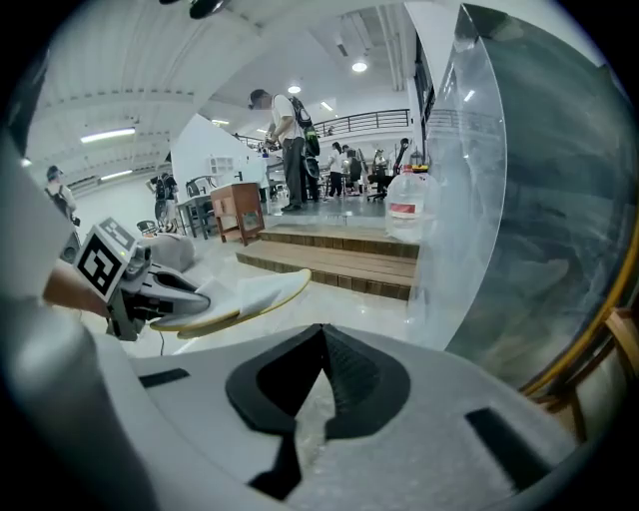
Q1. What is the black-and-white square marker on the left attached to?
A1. A grey gripper-like device

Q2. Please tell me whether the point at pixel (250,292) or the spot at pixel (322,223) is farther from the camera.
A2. The spot at pixel (322,223)

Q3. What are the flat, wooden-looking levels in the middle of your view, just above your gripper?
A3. Wooden steps

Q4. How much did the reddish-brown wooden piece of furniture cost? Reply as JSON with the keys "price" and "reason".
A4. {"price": null, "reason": "I can't tell what it cost from a photo."}

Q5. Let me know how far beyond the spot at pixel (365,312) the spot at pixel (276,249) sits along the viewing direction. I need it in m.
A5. 0.64 metres

